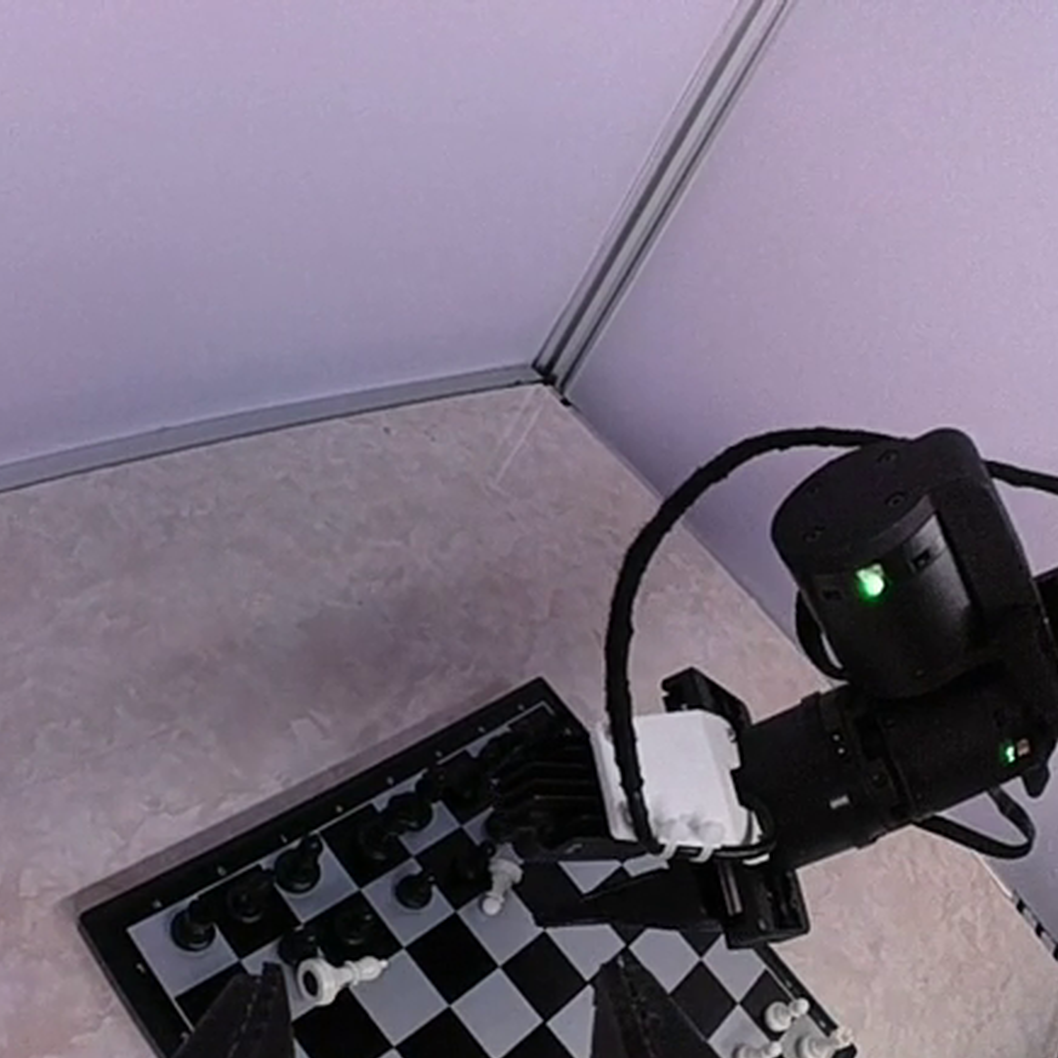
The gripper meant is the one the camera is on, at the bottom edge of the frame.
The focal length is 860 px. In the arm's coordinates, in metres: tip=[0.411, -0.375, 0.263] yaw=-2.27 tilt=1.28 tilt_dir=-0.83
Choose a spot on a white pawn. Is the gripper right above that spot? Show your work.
White pawn: at (321, 981)
Spot straight below the gripper: below the image
Offset right in the image ≈ 0.041 m
Offset up in the image ≈ 0.079 m
Image right, in the arm's axes = (cos(yaw), sin(yaw)) = (cos(-2.27), sin(-2.27)) = (-0.644, -0.765)
Image up, in the arm's axes = (-sin(yaw), cos(yaw)) = (0.765, -0.644)
Move = offset right * image right + offset up * image up = 0.041 * (-0.644, -0.765) + 0.079 * (0.765, -0.644) = (0.034, -0.082) m
Target = tip + move = (0.411, -0.375) + (0.034, -0.082) = (0.445, -0.457) m
Length of the move = sqrt(0.034^2 + (-0.082)^2) = 0.089 m
Lined up (within 0.02 m)? 0.089 >= 0.02, so no
